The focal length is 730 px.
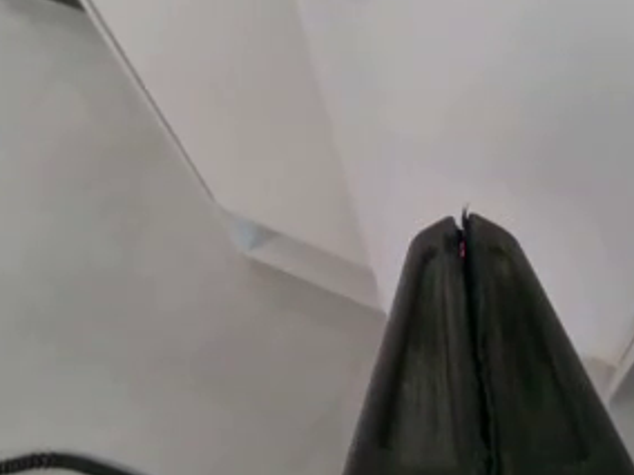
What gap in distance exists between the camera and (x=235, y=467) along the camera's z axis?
3.440 ft

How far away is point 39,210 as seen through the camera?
136.5cm

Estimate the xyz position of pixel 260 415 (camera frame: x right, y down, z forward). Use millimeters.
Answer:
(-80, 265, 1080)

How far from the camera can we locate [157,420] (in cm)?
111.0

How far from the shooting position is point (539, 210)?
1.777 feet

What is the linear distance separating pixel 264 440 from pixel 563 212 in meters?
0.665

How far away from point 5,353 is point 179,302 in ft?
0.948

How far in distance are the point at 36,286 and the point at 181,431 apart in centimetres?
38.5

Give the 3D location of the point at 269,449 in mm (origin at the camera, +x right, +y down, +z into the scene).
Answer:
(-66, 307, 1051)

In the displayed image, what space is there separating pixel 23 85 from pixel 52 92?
70 mm

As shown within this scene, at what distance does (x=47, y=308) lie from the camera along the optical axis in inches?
49.28

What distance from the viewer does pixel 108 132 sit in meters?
1.424

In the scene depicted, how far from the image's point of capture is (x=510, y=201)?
54.9cm

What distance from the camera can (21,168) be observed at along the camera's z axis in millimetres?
1425

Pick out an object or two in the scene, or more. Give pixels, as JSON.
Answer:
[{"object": "black cable", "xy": [36, 464]}]
